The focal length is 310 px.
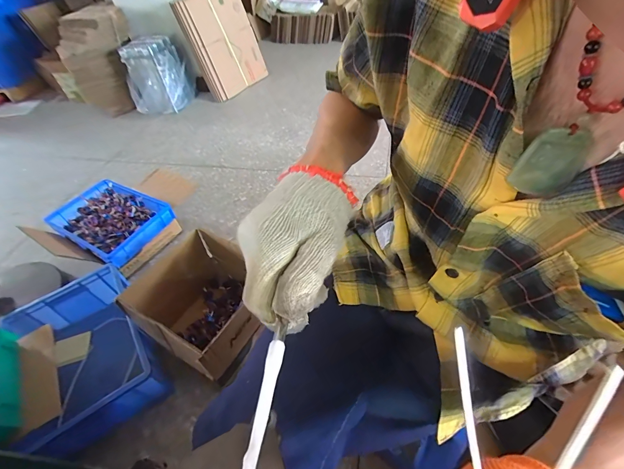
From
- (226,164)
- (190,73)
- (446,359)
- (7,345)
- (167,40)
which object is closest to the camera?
(446,359)

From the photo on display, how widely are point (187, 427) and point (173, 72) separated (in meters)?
2.057

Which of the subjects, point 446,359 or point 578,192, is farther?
point 446,359

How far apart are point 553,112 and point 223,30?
2.250 m

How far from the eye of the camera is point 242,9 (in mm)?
2319

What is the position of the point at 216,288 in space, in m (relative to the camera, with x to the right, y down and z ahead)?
(-0.350, 0.198, 1.119)

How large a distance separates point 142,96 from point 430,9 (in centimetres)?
220.3

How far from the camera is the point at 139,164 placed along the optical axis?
1.672 m

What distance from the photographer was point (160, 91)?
78.17 inches

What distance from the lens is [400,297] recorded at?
1.290 ft

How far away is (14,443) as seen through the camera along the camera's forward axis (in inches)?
26.43

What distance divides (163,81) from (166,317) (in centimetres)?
165.1

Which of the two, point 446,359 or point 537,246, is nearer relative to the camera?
point 537,246

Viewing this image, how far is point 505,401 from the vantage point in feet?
1.203

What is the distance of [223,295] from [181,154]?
1017mm

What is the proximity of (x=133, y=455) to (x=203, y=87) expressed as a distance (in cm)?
225.2

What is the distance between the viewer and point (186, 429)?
822 mm

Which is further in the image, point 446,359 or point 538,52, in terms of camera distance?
point 446,359

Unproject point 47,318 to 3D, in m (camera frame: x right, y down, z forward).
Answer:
(-0.864, 0.272, 0.998)

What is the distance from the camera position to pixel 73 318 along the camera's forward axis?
3.447 feet

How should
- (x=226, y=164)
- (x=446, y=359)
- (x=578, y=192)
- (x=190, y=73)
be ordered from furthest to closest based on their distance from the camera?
(x=190, y=73) → (x=226, y=164) → (x=446, y=359) → (x=578, y=192)

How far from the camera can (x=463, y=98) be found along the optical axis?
21.9cm

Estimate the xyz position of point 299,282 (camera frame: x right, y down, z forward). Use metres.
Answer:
(-0.009, 0.033, 0.209)
